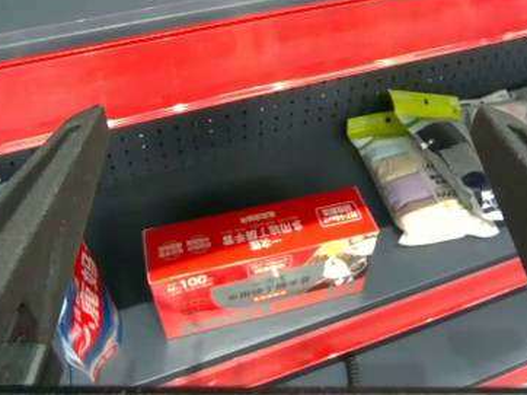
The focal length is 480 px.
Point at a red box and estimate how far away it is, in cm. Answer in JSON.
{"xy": [258, 257], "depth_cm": 47.4}
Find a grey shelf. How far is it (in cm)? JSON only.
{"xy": [227, 31], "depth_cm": 22.8}
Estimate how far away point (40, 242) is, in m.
0.088
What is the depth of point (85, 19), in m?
0.221
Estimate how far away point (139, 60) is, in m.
0.221
